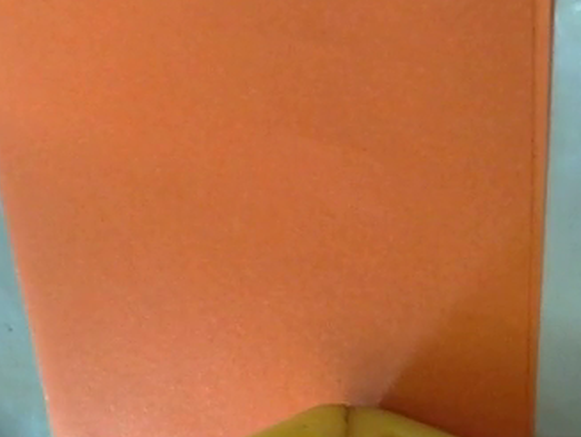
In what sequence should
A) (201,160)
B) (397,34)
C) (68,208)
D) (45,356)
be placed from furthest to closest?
(45,356) → (68,208) → (201,160) → (397,34)

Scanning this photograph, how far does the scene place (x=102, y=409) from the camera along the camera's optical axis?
0.447ft

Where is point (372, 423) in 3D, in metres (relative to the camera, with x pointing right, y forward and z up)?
(0.010, 0.085, -0.025)

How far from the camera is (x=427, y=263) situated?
7.8 cm

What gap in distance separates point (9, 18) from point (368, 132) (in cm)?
7.5

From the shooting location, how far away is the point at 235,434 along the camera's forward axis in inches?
4.36

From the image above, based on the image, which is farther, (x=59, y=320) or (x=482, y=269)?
(x=59, y=320)

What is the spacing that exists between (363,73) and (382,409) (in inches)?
1.69

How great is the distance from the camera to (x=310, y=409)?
0.090 meters

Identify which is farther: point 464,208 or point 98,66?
point 98,66

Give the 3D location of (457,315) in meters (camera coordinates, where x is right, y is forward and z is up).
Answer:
(0.019, 0.078, -0.011)

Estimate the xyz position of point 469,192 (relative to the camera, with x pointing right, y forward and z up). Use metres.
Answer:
(0.019, 0.072, 0.003)

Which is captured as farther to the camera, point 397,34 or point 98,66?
point 98,66

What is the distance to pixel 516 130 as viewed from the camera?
0.067 metres

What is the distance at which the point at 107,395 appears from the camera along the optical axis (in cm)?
13.3

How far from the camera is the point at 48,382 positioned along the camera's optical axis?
0.487 ft

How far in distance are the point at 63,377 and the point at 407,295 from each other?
0.290 ft

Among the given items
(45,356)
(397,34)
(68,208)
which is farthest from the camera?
(45,356)

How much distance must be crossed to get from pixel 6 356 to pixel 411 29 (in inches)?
5.03

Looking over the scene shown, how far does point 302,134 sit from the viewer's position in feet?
0.276

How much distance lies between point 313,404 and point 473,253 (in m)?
0.036

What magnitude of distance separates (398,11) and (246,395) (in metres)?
0.062

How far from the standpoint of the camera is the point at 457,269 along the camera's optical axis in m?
0.076
